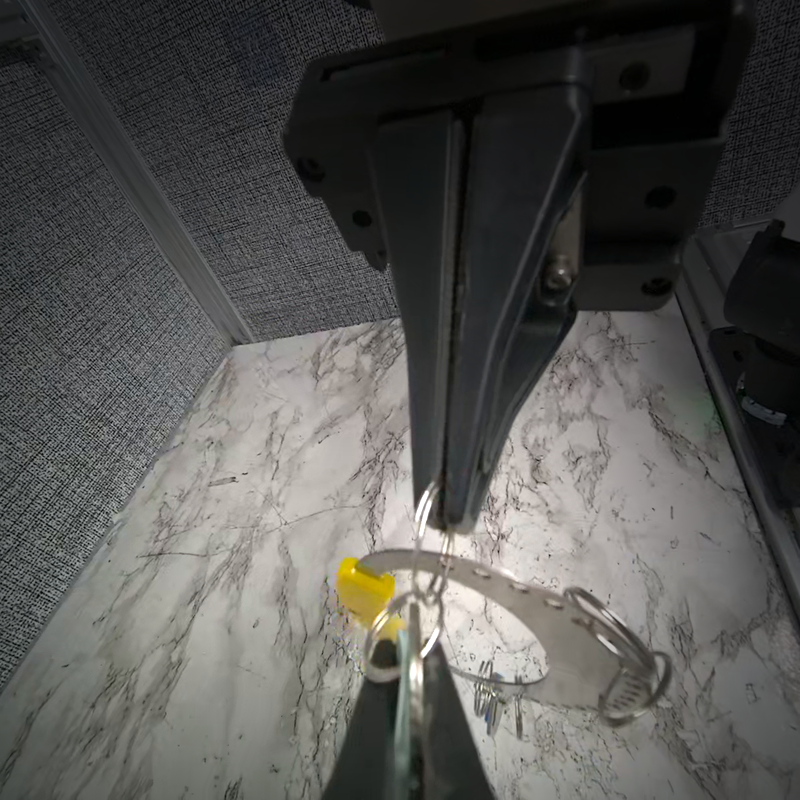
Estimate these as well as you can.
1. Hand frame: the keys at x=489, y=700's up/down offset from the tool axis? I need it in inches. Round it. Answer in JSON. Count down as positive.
{"down_in": 9}
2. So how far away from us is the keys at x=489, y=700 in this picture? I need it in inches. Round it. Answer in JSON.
{"estimate_in": 13}
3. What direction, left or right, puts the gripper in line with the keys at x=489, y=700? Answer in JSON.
{"estimate": "right"}
